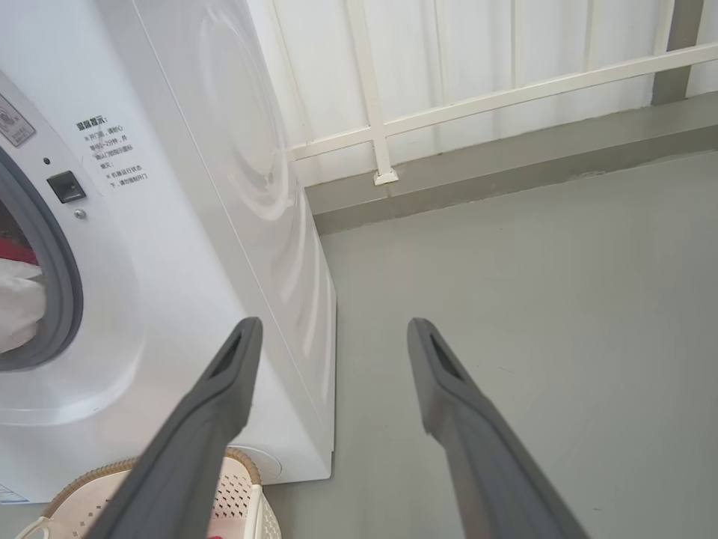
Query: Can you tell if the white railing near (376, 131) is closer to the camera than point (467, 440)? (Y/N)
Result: N.
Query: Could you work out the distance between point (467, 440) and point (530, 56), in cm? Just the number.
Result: 130.3
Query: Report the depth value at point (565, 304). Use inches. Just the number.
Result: 27.3
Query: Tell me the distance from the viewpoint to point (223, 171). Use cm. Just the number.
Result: 32.7
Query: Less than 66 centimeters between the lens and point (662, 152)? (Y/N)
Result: N.
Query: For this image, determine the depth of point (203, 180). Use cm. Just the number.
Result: 28.4
